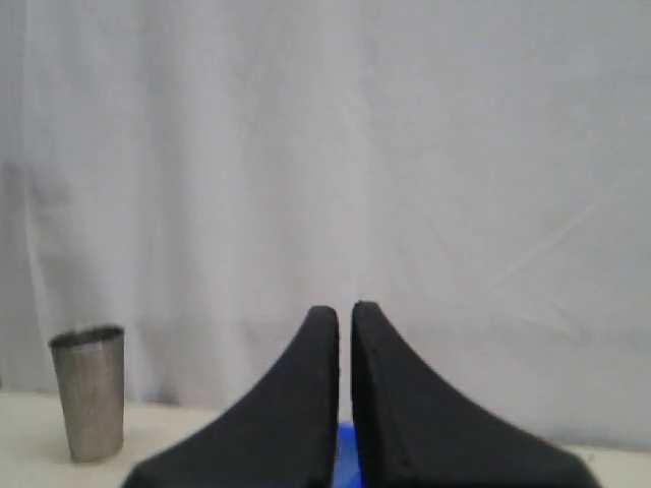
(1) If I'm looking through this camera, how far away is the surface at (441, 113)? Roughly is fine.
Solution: Roughly 0.64 m.
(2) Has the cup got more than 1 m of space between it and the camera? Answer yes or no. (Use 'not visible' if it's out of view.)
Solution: No
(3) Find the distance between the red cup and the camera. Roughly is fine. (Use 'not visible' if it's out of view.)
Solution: not visible
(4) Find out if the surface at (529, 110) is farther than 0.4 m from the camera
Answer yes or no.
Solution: Yes
